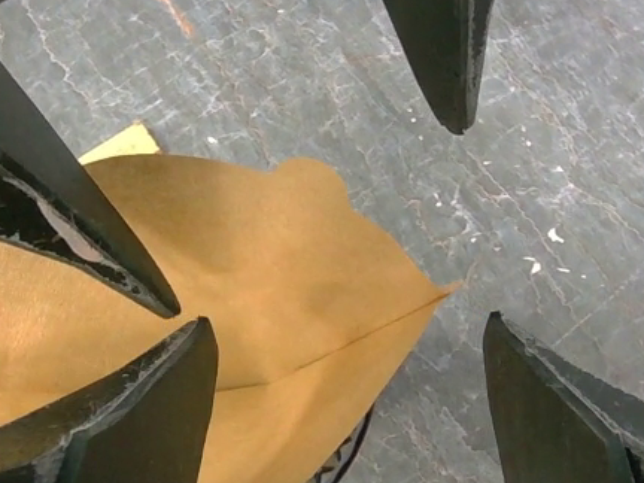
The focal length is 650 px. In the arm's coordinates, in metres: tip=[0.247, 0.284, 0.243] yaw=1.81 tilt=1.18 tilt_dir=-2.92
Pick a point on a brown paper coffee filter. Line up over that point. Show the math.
Brown paper coffee filter: pixel (286, 269)
Going straight down, the gripper lands at: (332, 406)
Offset right in the picture: about -0.015 m
Offset up in the picture: about 0.018 m
Picture right, in the arm's axes = (cos(yaw), sin(yaw)) = (cos(1.81), sin(1.81)) = (-0.237, 0.972)
Picture up, in the arm's axes = (-sin(yaw), cos(yaw)) = (-0.972, -0.237)
Move = offset right * picture right + offset up * picture up = -0.015 * (-0.237, 0.972) + 0.018 * (-0.972, -0.237) = (-0.014, -0.019) m
New position = tip + move = (0.247, 0.284) + (-0.014, -0.019) = (0.233, 0.265) m
Length of the move = sqrt((-0.014)^2 + (-0.019)^2) = 0.024 m
Lined up already (within 0.02 m)? 0.024 >= 0.02, so no
